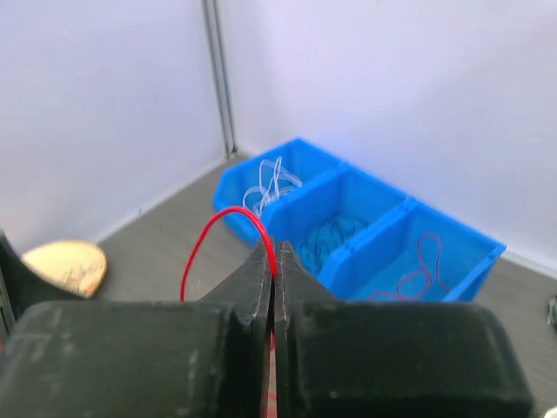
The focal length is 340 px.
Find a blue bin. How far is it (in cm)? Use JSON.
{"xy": [372, 267], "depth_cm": 56.8}
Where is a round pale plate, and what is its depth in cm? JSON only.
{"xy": [70, 265], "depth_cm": 62.9}
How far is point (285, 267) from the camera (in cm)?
10.8
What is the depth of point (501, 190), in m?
0.591
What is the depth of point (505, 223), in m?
0.618
